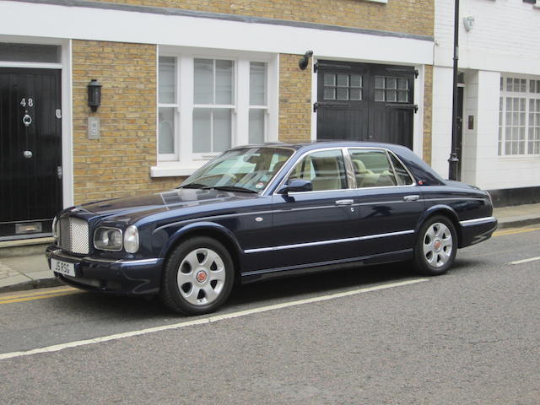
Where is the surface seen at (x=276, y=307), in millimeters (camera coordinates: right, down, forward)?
(62, 1031, 7277)

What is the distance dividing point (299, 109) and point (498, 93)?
5.96m

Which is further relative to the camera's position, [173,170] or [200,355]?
[173,170]

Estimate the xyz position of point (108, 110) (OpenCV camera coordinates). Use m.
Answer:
(-2.43, -1.37, 11.13)

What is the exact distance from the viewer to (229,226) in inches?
278

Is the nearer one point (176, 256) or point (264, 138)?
point (176, 256)

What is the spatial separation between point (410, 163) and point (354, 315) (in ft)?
8.65

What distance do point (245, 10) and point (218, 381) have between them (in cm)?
871

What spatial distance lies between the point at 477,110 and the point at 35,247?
10553mm

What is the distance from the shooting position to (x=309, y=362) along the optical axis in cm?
553

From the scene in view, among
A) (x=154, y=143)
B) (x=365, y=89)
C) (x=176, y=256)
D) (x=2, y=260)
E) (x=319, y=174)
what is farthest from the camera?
(x=365, y=89)

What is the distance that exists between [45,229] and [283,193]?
15.3ft

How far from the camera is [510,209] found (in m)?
16.4

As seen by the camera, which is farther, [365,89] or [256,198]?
[365,89]

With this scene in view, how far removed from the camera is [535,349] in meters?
5.91

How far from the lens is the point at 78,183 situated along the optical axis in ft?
35.8

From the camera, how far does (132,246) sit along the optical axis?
659 centimetres

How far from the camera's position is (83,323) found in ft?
21.9

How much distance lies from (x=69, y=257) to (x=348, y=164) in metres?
3.16

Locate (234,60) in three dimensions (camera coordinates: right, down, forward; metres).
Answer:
(-0.62, -2.46, 12.83)

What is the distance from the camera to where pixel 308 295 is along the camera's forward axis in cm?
783

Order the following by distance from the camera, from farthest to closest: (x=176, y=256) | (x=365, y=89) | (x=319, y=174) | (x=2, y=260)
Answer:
(x=365, y=89) > (x=2, y=260) > (x=319, y=174) > (x=176, y=256)

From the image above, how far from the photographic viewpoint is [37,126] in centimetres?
1061
